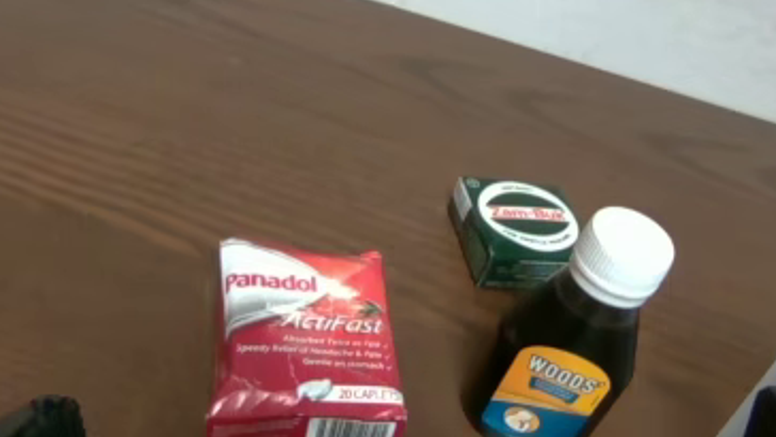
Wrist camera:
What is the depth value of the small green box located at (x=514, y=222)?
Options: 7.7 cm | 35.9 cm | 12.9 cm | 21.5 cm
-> 35.9 cm
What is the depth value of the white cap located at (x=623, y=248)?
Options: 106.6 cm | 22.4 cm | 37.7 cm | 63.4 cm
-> 22.4 cm
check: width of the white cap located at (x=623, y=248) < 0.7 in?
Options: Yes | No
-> No
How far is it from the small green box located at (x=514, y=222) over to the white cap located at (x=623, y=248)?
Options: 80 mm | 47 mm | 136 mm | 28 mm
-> 136 mm
